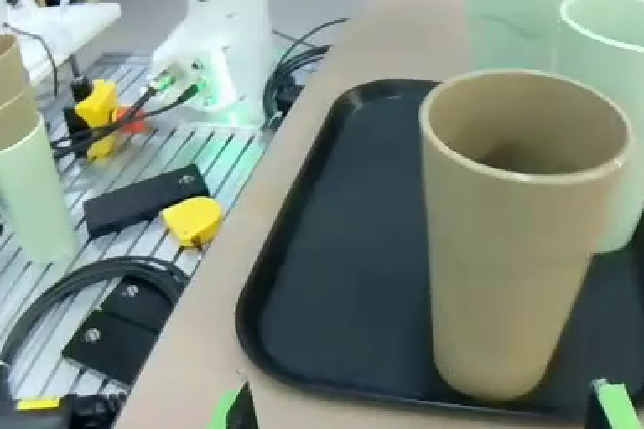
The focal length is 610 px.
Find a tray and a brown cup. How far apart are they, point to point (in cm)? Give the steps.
Tray: pixel (334, 300), depth ≈ 37.3 cm
Brown cup: pixel (524, 148), depth ≈ 28.7 cm
Difference across the image ≈ 13.1 cm
Depth difference = 37.3 - 28.7 = 8.6 cm
Distance = √(difference across the image² + depth difference²) = √(13.1² + 8.6²) = 15.7 cm
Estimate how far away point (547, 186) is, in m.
0.206
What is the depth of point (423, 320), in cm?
36.1
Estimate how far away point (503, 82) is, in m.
0.268
